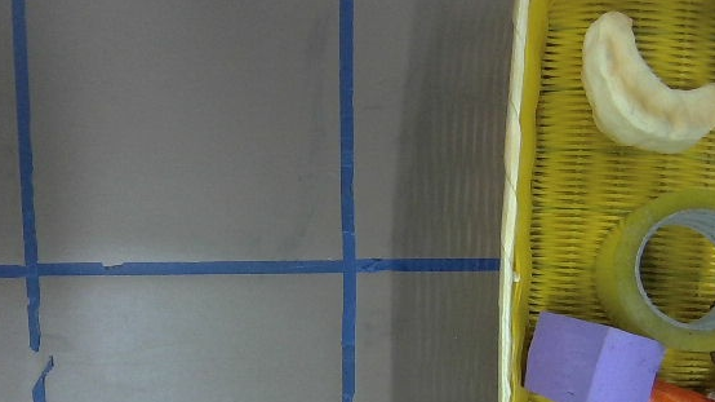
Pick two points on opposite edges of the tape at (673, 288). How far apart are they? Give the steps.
Physical size ≈ 10.5 cm
Opposite edges: (673, 193), (673, 347)
Apparent size = 347 − 193 = 154 px
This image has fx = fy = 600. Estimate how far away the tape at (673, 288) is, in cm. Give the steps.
Distance = focal length × physical size ÷ apparent size = 600 × 10.5 ÷ 154 = 40.9 cm
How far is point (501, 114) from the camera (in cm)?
45.2
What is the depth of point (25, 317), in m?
0.46
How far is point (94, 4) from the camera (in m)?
0.44
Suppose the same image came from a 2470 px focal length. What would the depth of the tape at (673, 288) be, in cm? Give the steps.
Distance = focal length × physical size ÷ apparent size = 2470 × 10.5 ÷ 154 = 168.4 cm
